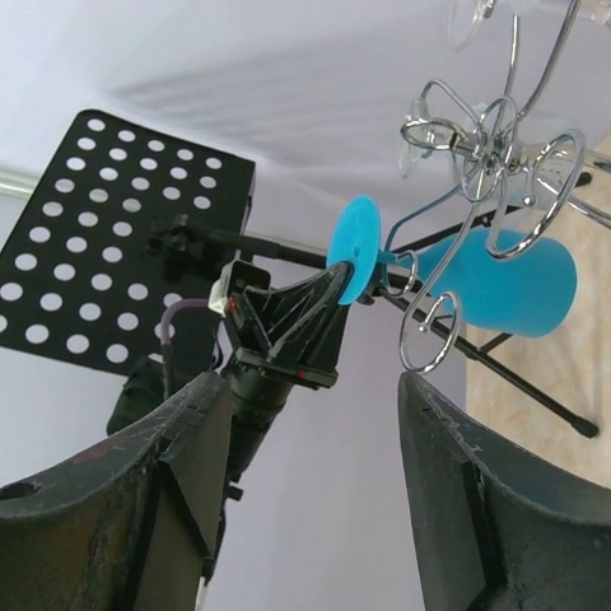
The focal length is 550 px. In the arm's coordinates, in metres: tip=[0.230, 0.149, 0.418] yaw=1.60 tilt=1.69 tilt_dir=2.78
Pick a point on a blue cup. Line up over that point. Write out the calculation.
Blue cup: pixel (517, 292)
Spot straight below the gripper: right of the picture
Gap right in the picture ≈ -0.032 m
Gap up in the picture ≈ 0.232 m
Picture right, in the arm's axes = (cos(yaw), sin(yaw)) = (cos(1.60), sin(1.60)) = (-0.029, 1.000)
Picture up, in the arm's axes = (-sin(yaw), cos(yaw)) = (-1.000, -0.029)
Move = gap right × picture right + gap up × picture up = -0.032 × (-0.029, 1.000) + 0.232 × (-1.000, -0.029) = (-0.231, -0.039) m
Goal = tip + move = (0.230, 0.149) + (-0.231, -0.039) = (-0.001, 0.110) m
Length of the move = √((-0.231)² + (-0.039)²) = 0.234 m
Lined up before the move (within 0.02 m)? 0.234 ≥ 0.02, so no
